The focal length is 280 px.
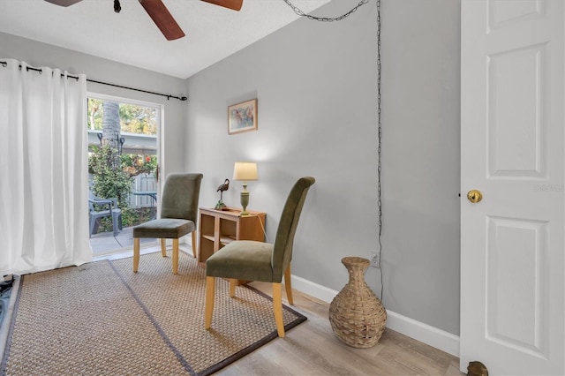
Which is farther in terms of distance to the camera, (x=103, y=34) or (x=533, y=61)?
(x=103, y=34)

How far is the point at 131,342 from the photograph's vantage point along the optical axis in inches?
66.2

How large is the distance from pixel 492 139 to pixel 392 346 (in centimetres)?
130

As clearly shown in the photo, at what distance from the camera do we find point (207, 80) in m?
3.60

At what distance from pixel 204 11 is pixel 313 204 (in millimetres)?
1882

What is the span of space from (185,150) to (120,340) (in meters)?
2.82

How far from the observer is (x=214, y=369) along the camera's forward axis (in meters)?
1.45

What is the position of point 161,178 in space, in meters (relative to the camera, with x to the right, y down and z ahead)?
(-1.72, -0.13, 3.89)

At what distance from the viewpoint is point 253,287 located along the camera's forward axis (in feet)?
8.28

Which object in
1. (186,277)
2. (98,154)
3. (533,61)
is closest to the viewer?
(533,61)

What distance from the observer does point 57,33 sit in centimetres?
275

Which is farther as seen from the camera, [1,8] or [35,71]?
[35,71]

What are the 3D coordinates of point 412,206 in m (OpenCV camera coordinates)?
(0.84, 0.12, 1.77)

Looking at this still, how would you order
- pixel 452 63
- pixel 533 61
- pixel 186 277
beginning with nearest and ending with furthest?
pixel 533 61
pixel 452 63
pixel 186 277

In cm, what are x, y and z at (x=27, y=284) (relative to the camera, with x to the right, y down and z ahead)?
(-235, 89, 254)

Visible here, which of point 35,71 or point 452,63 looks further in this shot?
point 35,71

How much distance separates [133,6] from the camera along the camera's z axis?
2271mm

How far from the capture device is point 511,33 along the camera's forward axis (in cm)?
129

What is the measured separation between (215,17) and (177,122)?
6.24ft

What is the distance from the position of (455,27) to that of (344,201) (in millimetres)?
1268

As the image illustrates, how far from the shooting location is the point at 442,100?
5.34 feet

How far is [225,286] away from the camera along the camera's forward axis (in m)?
2.51

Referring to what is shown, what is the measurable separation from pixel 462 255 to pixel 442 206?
312 mm
